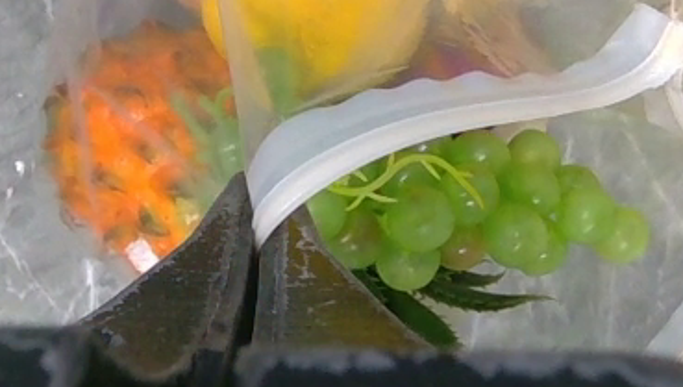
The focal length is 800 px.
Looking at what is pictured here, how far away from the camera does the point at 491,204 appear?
23.4cm

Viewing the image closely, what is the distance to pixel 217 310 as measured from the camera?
8.7 centimetres

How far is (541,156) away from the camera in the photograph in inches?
9.35

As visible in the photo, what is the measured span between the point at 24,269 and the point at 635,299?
28.8cm

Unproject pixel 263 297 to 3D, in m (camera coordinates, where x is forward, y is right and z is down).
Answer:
(0.093, -0.009, 0.012)

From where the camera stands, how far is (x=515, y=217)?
0.23m

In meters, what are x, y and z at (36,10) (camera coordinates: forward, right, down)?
(0.352, -0.140, -0.084)

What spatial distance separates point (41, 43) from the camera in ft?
1.16

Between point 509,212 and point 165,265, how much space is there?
15.2 centimetres

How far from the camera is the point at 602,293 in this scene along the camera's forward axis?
1.288 feet

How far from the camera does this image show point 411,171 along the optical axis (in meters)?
0.23

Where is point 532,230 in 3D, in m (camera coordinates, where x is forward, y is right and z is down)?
(0.233, 0.054, 0.010)

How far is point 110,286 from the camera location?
1.244 feet

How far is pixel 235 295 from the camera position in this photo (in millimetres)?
92
